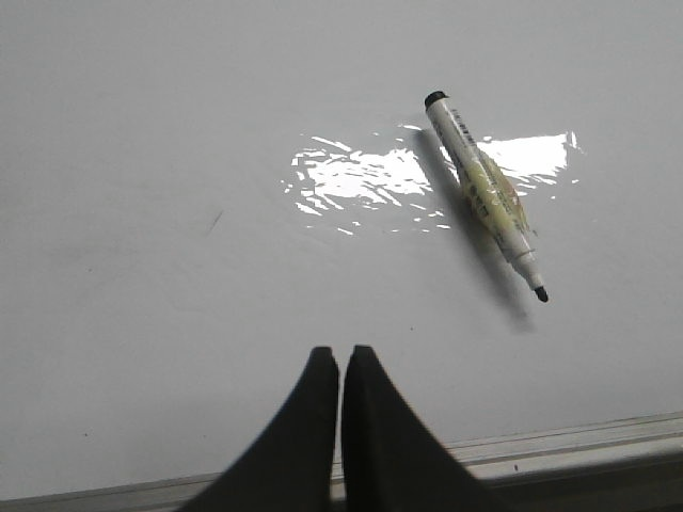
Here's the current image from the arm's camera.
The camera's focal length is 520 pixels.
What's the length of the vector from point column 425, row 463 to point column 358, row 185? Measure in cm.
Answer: around 21.5 cm
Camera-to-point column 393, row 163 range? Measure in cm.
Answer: around 28.9 cm
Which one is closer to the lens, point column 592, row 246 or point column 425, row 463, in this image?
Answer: point column 425, row 463
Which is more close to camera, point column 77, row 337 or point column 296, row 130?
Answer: point column 77, row 337
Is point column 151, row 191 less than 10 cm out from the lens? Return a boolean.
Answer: false
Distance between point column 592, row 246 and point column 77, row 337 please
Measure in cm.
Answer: around 25.3 cm
